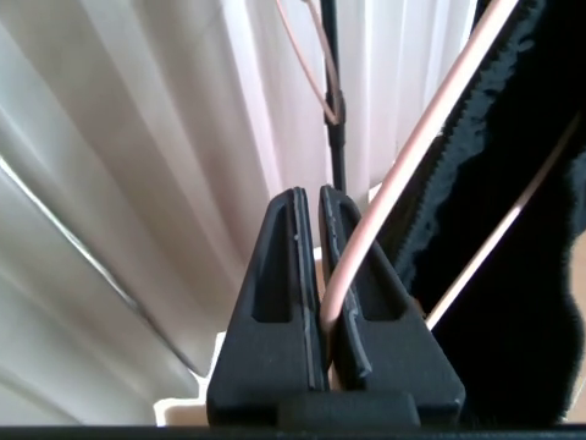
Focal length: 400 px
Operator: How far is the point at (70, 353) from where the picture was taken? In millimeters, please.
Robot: 752 millimeters.
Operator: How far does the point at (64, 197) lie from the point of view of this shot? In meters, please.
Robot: 0.604 meters.
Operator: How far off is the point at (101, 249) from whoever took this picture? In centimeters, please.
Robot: 69.8 centimeters.
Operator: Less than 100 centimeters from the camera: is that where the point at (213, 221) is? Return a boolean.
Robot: True
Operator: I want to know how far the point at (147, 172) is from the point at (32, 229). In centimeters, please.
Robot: 19.8 centimeters.
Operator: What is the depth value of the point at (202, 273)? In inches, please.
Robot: 36.3 inches.
